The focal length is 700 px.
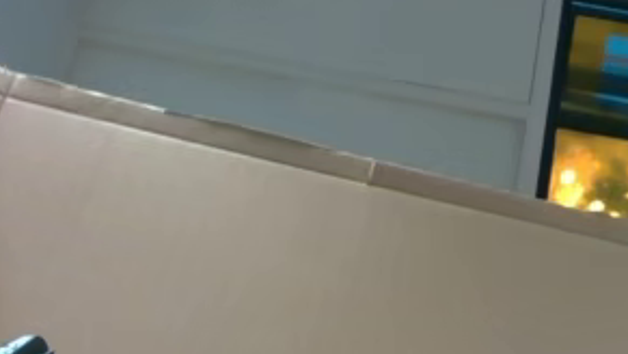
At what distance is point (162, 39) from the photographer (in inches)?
108.84

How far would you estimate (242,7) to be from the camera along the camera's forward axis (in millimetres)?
2731

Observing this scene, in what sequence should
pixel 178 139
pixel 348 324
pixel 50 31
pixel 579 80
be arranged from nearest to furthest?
pixel 348 324 < pixel 178 139 < pixel 579 80 < pixel 50 31

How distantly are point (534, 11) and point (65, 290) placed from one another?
2100mm

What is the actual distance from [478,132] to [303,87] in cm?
66.5

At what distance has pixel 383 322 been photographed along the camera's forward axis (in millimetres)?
843

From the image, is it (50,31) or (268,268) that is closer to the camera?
(268,268)

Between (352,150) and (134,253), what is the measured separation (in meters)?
1.695

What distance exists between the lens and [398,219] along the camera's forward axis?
0.870 m

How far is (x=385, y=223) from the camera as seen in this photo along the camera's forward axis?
87.0 centimetres

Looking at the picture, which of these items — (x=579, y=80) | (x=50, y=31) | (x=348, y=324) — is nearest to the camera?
(x=348, y=324)

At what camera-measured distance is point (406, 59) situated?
8.388 ft

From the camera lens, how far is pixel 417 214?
87.0cm

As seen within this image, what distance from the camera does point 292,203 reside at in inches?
34.88

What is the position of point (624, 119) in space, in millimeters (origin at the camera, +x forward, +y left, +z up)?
(2431, -1141, 206)

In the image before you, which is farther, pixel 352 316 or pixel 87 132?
pixel 87 132

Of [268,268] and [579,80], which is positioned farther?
[579,80]

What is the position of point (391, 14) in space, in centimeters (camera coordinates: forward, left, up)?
(260.3, -29.6, 61.6)

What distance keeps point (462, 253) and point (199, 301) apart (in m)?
0.318

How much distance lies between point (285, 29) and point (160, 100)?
0.533 m

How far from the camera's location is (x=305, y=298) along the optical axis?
0.857 metres

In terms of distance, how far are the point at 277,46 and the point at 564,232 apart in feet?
6.410

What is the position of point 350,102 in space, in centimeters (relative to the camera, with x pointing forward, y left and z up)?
(257.0, -14.0, 27.4)
